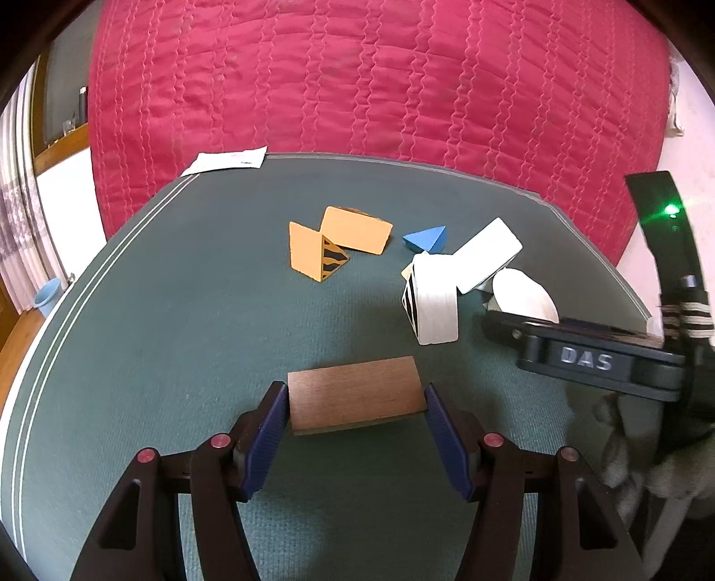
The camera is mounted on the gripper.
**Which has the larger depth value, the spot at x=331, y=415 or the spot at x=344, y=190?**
the spot at x=344, y=190

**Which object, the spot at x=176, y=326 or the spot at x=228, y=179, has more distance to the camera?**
the spot at x=228, y=179

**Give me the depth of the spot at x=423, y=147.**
48.9 centimetres

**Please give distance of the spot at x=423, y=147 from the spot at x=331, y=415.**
56.4 centimetres

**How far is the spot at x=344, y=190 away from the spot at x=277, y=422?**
32.1 centimetres

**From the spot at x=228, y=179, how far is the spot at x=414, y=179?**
29.9 centimetres

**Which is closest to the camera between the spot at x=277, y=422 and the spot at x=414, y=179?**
the spot at x=277, y=422

